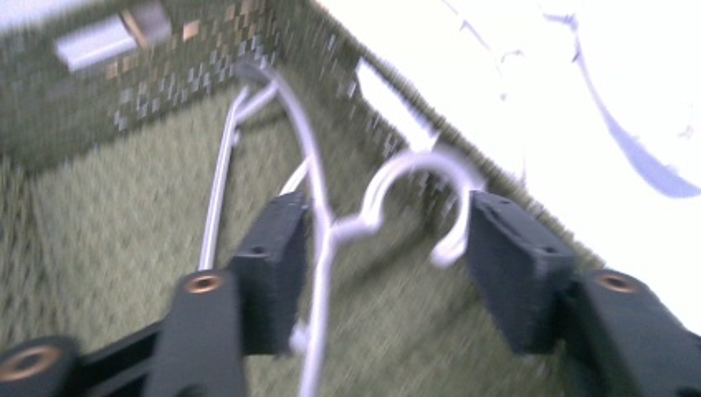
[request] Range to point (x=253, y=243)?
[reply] ~0.077 meters
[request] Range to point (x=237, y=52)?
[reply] ~0.333 meters
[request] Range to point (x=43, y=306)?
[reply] ~0.240 meters
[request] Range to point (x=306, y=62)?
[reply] ~0.306 meters
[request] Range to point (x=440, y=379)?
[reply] ~0.216 meters
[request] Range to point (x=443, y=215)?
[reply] ~0.234 meters
